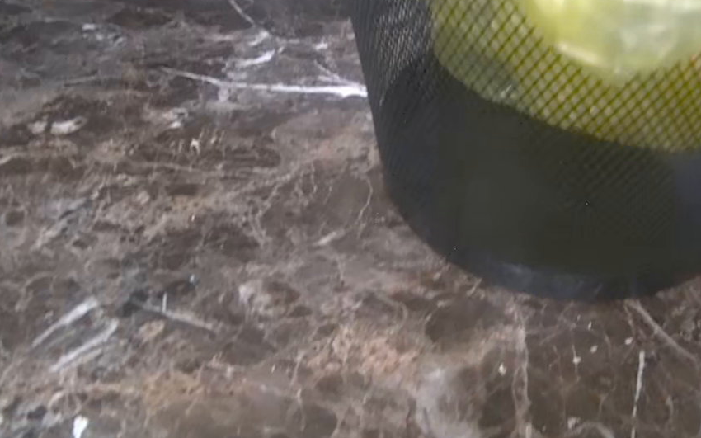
Input: How far is it from the spot at x=113, y=387 over to the spot at x=585, y=259 (mm)?
Output: Roughly 177 mm.
Input: How far is it from the spot at x=119, y=399 over to the spot at x=678, y=402 (mm)?
Output: Roughly 197 mm.
Input: How far is it from the spot at x=146, y=383 over to the spot at x=327, y=317 (mm)?
Output: Roughly 66 mm.
Input: Please report the distance between the lens and the spot at x=146, y=383. Use mm.
Output: Roughly 230 mm.
Input: Tell me the distance from the viewpoint to the spot at x=119, y=399. Use mm.
Output: Roughly 227 mm.
